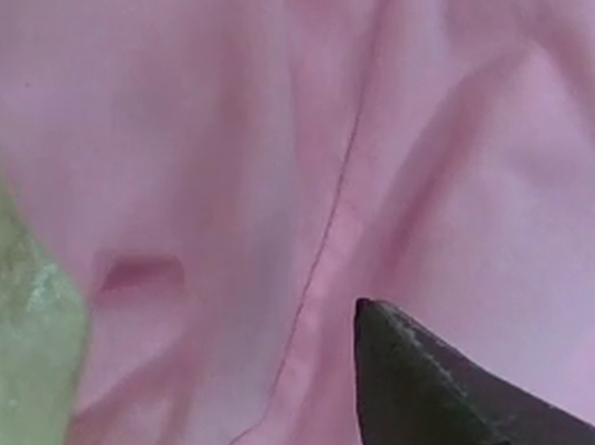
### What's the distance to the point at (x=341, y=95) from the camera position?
About 208 mm

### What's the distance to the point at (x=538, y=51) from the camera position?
About 192 mm

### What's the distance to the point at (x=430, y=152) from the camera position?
About 196 mm

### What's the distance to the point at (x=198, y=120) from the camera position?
About 210 mm

